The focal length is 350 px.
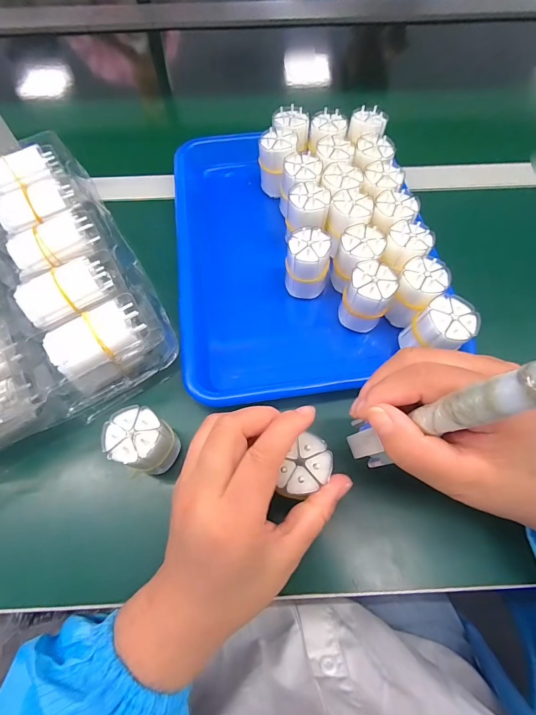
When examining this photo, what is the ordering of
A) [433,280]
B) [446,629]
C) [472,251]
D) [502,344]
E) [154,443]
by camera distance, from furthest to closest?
[502,344], [472,251], [446,629], [433,280], [154,443]

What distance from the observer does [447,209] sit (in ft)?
3.131

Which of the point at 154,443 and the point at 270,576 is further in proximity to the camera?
the point at 154,443

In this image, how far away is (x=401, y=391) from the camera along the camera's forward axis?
0.181 meters

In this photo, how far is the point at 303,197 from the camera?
320mm

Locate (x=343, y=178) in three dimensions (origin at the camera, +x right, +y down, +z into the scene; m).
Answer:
(0.072, -0.170, 0.333)

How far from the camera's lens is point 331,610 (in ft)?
1.052

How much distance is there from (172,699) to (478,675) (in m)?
0.295

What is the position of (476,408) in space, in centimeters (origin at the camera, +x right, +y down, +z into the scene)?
(8.7, 2.1, 14.5)

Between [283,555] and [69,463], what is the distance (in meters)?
0.197

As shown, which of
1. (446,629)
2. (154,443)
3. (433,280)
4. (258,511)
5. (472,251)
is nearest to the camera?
(258,511)

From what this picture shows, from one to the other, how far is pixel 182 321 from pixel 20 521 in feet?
0.697

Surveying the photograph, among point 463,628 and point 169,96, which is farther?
point 169,96

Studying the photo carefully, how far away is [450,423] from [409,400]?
0.024 m

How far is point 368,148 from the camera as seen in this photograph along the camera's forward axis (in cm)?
35.2

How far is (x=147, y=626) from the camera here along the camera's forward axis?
201mm

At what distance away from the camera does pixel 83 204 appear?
0.319 meters

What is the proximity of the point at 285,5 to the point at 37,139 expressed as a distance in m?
1.532

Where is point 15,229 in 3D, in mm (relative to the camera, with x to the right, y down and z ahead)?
(-225, -114, 311)

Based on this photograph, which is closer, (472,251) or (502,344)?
(472,251)

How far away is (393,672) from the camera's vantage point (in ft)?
0.854

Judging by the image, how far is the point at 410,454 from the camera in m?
0.171

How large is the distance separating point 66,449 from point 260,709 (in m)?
0.237
